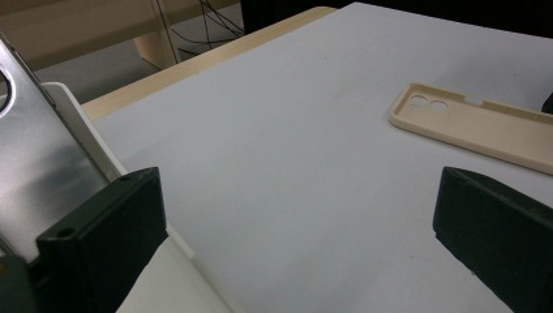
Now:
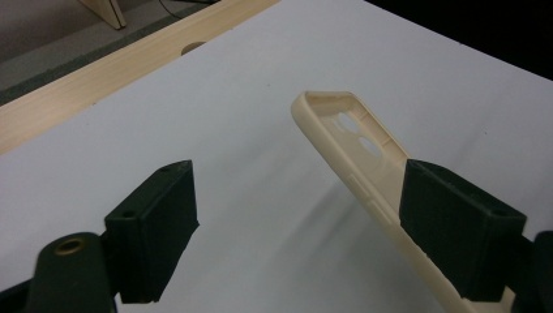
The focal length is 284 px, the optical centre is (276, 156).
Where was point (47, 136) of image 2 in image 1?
[166, 90]
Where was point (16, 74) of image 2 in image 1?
hidden
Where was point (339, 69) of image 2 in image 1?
[381, 48]
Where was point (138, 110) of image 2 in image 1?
[228, 75]
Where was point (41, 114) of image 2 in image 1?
[155, 87]
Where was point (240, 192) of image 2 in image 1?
[311, 114]
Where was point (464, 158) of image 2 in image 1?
[496, 91]
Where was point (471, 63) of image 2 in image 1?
[495, 37]
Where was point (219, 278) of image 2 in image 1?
[301, 158]
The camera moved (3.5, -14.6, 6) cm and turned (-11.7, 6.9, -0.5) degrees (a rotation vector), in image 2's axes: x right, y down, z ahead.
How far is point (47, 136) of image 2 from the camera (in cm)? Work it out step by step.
Same point in image 1: (166, 90)
Lens distortion: small
Without the rotation = (166, 90) rotated by (11.7, -6.9, 0.5) degrees = (115, 17)
Parallax in y = 17 - 136 = -119 px
Pixels from centre = 17 - 156 = -139 px
Depth = (focal length * move down - pixels from centre * move ahead) / parallax = (284 * (-14.6) - (-139) * 6) / (-119) = (-4146.4 - (-834)) / (-119) = -3312.4 / (-119) = 27.8 cm
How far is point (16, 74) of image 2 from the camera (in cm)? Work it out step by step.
Same point in image 1: hidden, so can't triangulate
Depth: about 129.2 cm
